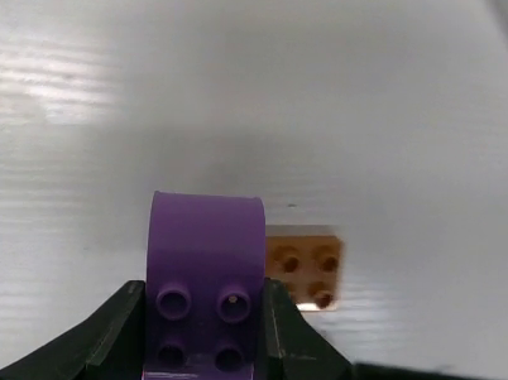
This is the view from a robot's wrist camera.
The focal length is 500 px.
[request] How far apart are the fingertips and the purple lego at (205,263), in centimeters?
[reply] The gap is 1.7 cm.
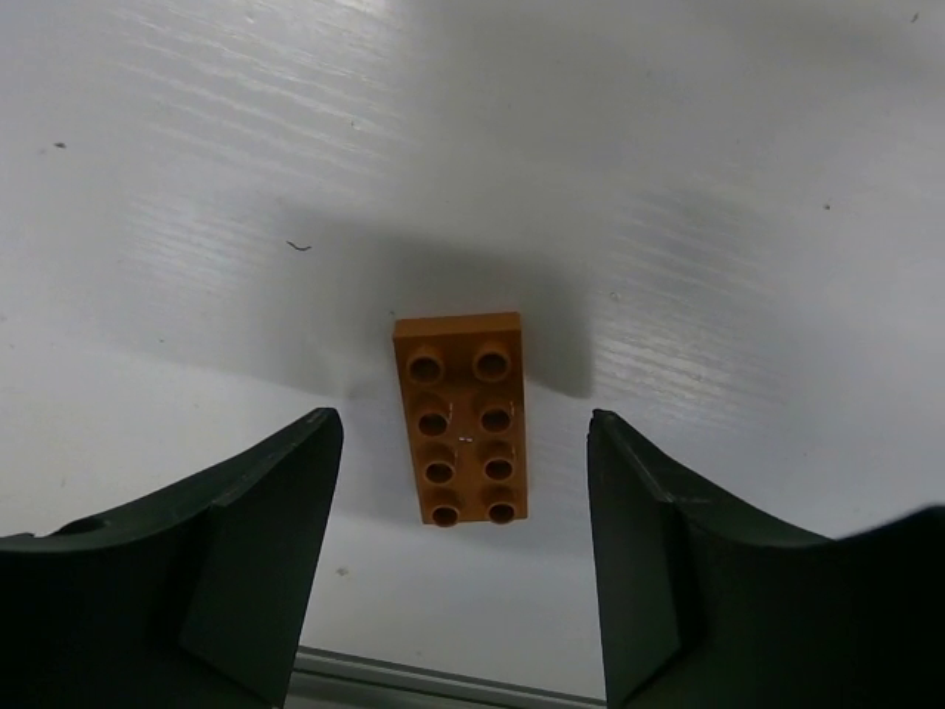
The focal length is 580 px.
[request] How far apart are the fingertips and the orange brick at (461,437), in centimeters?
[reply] The gap is 0.8 cm.
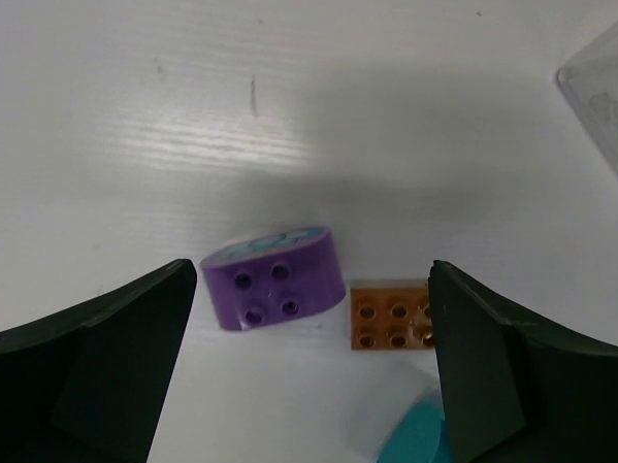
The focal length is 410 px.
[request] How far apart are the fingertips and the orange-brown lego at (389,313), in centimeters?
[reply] The gap is 7.4 cm.
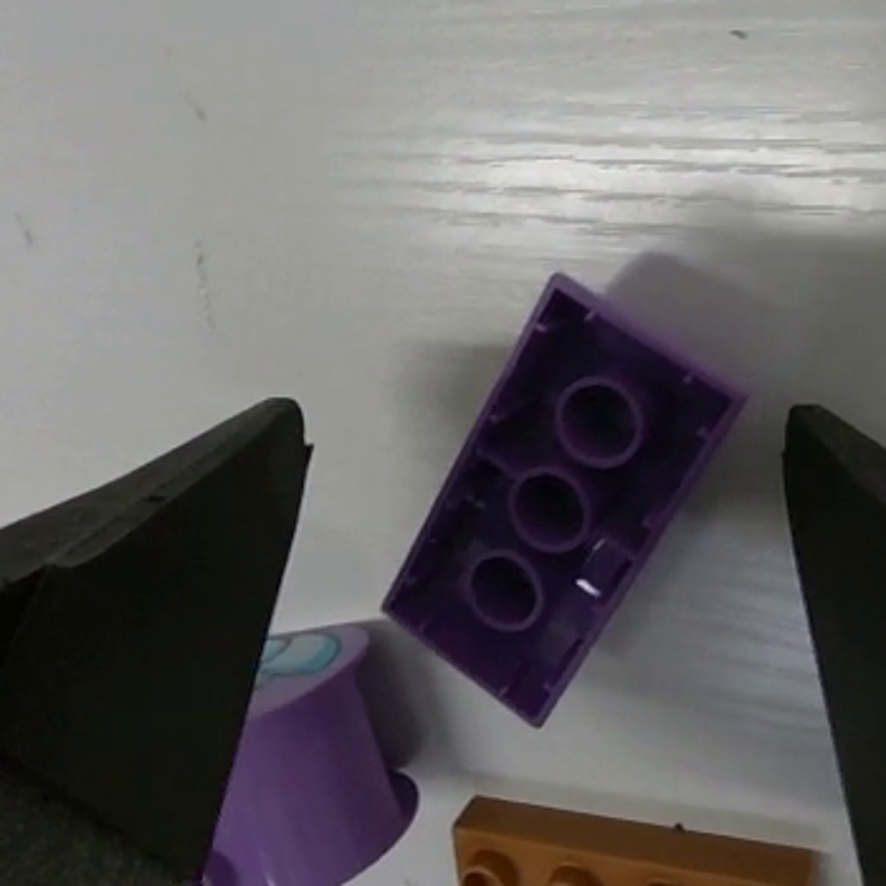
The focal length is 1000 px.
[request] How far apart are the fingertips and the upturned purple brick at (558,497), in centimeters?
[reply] The gap is 1.1 cm.
